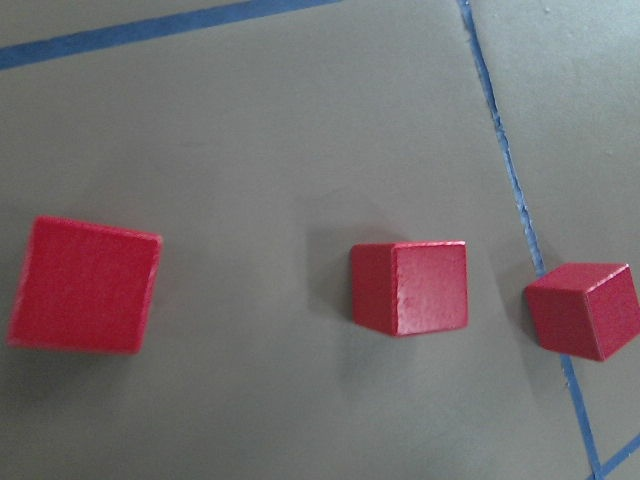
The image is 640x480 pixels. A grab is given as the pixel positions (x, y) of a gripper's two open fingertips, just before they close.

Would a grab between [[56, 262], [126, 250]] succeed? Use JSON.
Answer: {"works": false, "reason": "too_narrow"}

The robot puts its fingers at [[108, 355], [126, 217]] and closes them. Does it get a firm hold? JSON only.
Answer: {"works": true}

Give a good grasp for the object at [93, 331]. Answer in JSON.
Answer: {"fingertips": [[5, 270], [171, 294]]}

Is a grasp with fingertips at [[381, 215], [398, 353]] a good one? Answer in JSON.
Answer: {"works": true}

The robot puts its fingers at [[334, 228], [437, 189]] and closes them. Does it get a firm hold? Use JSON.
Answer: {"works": false, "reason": "slips"}

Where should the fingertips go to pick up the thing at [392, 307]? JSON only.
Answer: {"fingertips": [[389, 349], [410, 224]]}

